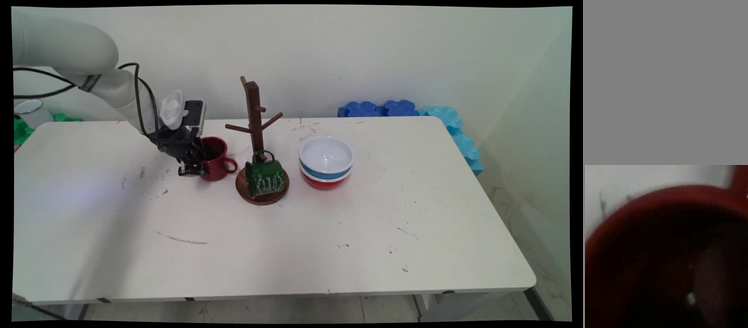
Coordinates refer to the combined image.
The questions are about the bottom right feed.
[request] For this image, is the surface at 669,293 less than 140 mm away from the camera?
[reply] no
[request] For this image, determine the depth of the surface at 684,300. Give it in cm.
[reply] The surface at 684,300 sits about 23.5 cm away.
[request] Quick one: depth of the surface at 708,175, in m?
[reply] Close to 0.246 m.
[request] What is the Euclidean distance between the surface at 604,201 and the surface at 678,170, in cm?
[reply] My estimate is 4.2 cm.
